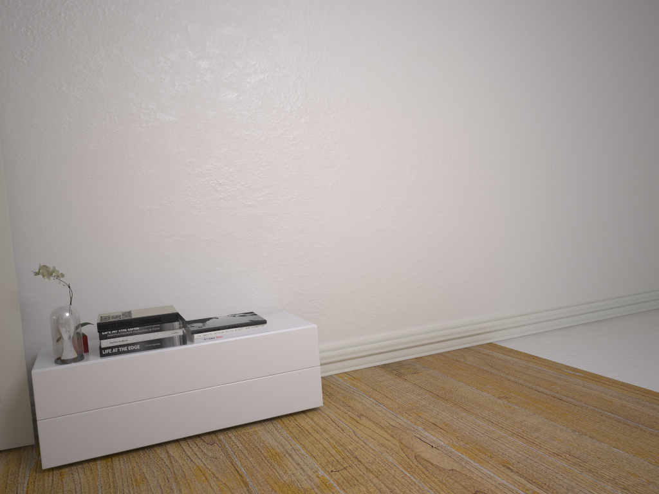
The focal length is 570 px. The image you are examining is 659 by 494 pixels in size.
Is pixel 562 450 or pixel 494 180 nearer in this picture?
pixel 562 450

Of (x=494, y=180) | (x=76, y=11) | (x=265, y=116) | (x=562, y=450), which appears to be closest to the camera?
(x=562, y=450)

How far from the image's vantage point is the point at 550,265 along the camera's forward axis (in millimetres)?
4020

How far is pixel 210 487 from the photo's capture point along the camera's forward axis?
2061 mm

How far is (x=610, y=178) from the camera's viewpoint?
4234 mm

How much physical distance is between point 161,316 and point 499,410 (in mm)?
1564

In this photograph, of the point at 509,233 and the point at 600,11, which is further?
the point at 600,11

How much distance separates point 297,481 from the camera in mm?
2066

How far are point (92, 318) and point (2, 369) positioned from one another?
1.42 feet

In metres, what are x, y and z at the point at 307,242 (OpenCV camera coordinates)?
(-0.26, -0.03, 3.24)

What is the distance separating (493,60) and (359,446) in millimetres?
2637

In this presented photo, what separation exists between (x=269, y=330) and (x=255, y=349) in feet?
0.40

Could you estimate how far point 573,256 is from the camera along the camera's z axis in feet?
13.5

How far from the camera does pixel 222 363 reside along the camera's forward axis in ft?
8.33

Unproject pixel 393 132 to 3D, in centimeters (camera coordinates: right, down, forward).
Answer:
(25, -70, 345)

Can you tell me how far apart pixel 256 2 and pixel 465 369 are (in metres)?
2.33

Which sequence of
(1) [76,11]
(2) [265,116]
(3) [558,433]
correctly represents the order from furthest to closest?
(2) [265,116] > (1) [76,11] > (3) [558,433]

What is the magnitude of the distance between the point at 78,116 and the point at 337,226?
145 cm

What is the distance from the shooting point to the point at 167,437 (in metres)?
2.45

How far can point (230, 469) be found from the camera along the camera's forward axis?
7.22ft

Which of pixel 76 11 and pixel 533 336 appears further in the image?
pixel 533 336

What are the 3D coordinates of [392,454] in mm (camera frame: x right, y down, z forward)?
(157, 810, 2231)

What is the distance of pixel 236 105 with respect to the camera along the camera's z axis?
3.04m
